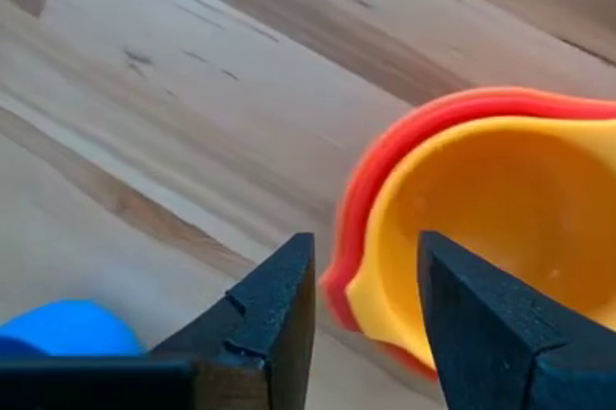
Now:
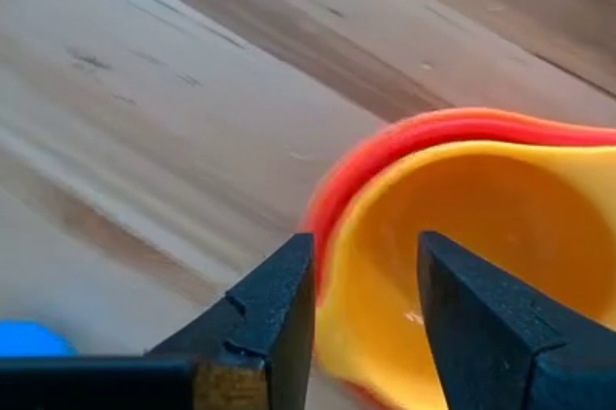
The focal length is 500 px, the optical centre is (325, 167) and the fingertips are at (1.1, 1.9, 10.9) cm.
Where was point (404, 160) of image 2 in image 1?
[433, 139]
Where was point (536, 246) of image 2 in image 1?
[560, 215]
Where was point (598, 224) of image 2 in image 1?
out of view
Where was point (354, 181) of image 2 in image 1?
[386, 156]
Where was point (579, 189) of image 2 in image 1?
[600, 159]
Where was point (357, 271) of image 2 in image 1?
[388, 245]
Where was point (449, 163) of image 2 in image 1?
[475, 139]
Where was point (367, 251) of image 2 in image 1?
[399, 222]
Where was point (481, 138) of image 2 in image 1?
[505, 115]
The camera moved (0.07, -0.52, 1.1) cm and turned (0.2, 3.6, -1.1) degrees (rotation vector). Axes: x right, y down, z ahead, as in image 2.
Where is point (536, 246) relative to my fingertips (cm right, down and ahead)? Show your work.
In image 1: (560, 215)
Lens distortion: small
Corrected for the turn = (560, 215) rotated by (-0.2, -3.6, 1.1) degrees = (522, 220)
Parallax in y = 220 - 246 = -26 px
Pixels from centre = 220 - 167 = 53 px
Depth = (focal length * move down - pixels from centre * move ahead) / parallax = (500 * (-0.52) - 53 * 1.1) / (-26) = (-260 - 58.3) / (-26) = -318.3 / (-26) = 12.2 cm
Right of the camera = (x - centre x) * depth / focal length = (536 - 325) * 12.2 / 500 = 5.1 cm
Down from the camera = (y - centre y) * depth / focal length = (246 - 167) * 12.2 / 500 = 1.9 cm
Offset = (right, down, depth) - fingertips = (5.1, 1.9, 12.2) - (1.1, 1.9, 10.9) = (4.0, 0.0, 1.3) cm
Would the fingertips close on that exact spot? maybe
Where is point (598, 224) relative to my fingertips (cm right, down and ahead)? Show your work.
In image 1: out of view, so can't triangulate
Depth by eye ~ 11.6 cm
Right of the camera = (x - centre x) * depth / focal length = (598 - 325) * 11.6 / 500 = 6.3 cm
Down from the camera = (y - centre y) * depth / focal length = (224 - 167) * 11.6 / 500 = 1.3 cm
Offset = (right, down, depth) - fingertips = (6.3, 1.3, 11.6) - (1.1, 1.9, 10.9) = (5.2, -0.6, 0.7) cm
Would the fingertips close on that exact spot? no
